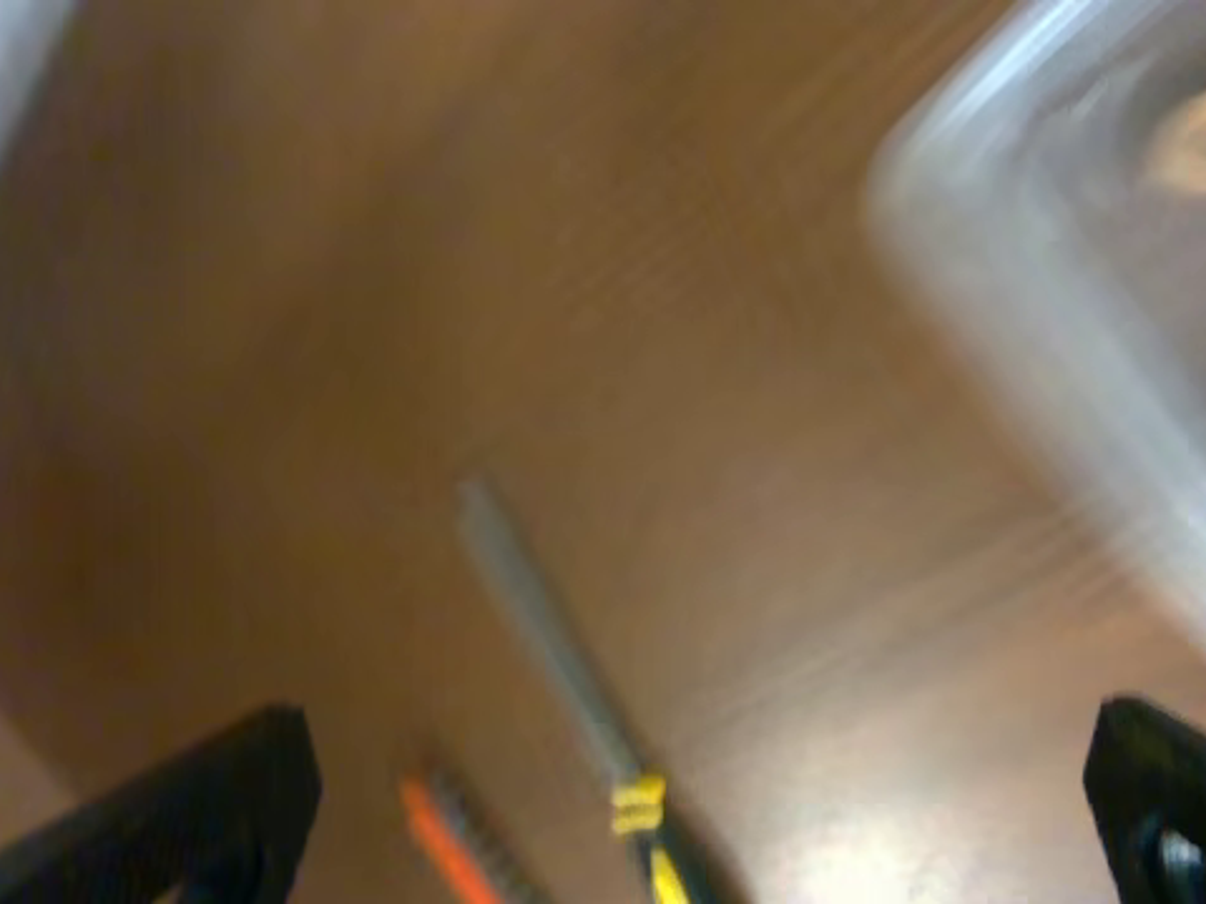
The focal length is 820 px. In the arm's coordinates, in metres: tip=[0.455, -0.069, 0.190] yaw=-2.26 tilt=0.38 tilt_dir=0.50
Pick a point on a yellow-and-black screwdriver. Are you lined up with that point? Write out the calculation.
Yellow-and-black screwdriver: at (669, 857)
Spot straight below the gripper: (917, 384)
Error right in the image ≈ -0.090 m
Error up in the image ≈ -0.230 m
Image right, in the arm's axes = (cos(yaw), sin(yaw)) = (cos(-2.26), sin(-2.26)) = (-0.636, -0.772)
Image up, in the arm's axes = (-sin(yaw), cos(yaw)) = (0.772, -0.636)
Move = error right · image right + error up · image up = -0.090 · (-0.636, -0.772) + (-0.230) · (0.772, -0.636) = (-0.120, 0.216) m
Target = tip + move = (0.455, -0.069) + (-0.120, 0.216) = (0.335, 0.147) m
Distance to move = √((-0.120)² + 0.216²) = 0.247 m
Lined up (within 0.02 m)? 0.247 ≥ 0.02, so no
